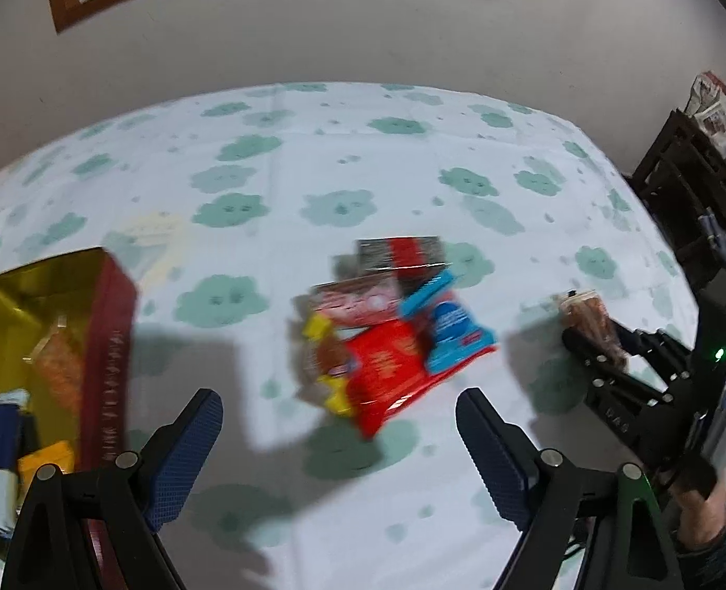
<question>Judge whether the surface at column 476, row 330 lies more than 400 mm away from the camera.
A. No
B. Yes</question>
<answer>A</answer>
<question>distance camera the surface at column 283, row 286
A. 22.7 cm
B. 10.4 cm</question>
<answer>A</answer>
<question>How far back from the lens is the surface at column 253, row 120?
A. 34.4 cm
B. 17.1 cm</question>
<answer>A</answer>
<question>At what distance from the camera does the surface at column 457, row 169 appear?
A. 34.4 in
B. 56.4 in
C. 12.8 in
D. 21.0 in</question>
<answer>C</answer>
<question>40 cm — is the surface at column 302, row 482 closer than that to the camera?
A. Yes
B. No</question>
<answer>A</answer>
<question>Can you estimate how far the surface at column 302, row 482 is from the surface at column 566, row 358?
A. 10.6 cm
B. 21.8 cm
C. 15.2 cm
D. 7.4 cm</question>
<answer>B</answer>
